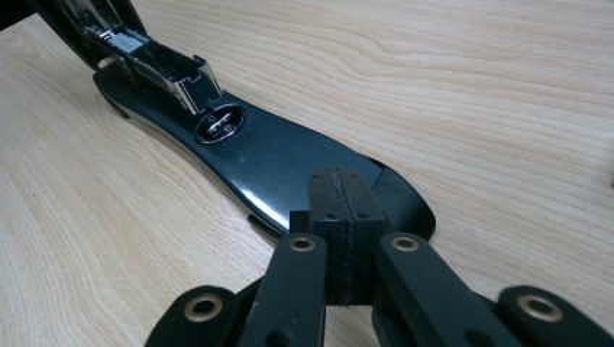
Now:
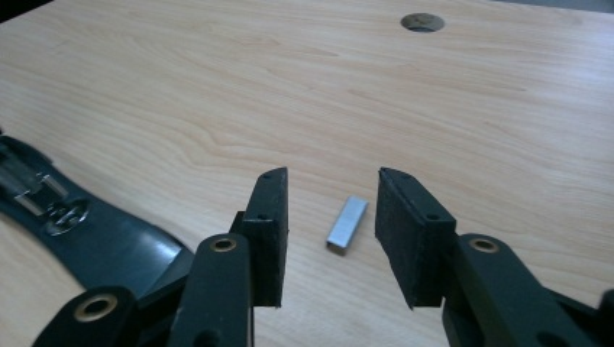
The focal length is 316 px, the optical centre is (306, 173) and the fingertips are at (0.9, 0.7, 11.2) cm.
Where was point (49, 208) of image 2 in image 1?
[202, 110]
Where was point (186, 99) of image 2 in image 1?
[334, 8]
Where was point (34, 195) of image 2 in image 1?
[190, 87]
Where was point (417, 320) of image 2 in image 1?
out of view
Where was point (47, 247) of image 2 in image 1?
[196, 158]
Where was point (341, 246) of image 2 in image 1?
out of view
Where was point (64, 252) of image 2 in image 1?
[218, 162]
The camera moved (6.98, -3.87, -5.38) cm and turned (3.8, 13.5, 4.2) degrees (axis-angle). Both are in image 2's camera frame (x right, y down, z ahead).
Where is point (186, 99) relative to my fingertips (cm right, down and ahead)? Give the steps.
Same point in image 1: (334, 8)
Lens distortion: small
Without the rotation = (334, 8) rotated by (-3.8, -13.5, -4.2) degrees = (248, 33)
Disparity in y = 33 - 99 = -66 px
Pixels from centre = 33 - 173 = -140 px
Depth = (focal length · move down - pixels from centre · move ahead) / disparity = (316 · (-3.87) - (-140) · (-5.38)) / (-66) = (-1222.92 - 753.2) / (-66) = -1976.12 / (-66) = 29.9 cm
Right of the camera = (x - centre x) · depth / focal length = (186 - 306) · 29.9 / 316 = -11.4 cm
Down from the camera = (y - centre y) · depth / focal length = (99 - 173) · 29.9 / 316 = -7.0 cm
From the fingertips = (right, down, depth) - fingertips = (-11.4, -7.0, 29.9) - (0.9, 0.7, 11.2) = (-12.3, -7.7, 18.7) cm
Between the fingers? no
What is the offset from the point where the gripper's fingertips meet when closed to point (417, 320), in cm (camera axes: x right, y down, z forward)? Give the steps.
Same point in image 1: out of view, so can't triangulate
Depth ≈ 15.9 cm
Right of the camera ≈ 5.7 cm
Down from the camera ≈ 7.5 cm
From the fingertips = (right, down, depth) - fingertips = (5.7, 7.5, 15.9) - (0.9, 0.7, 11.2) = (4.8, 6.8, 4.7) cm
Between the fingers? no
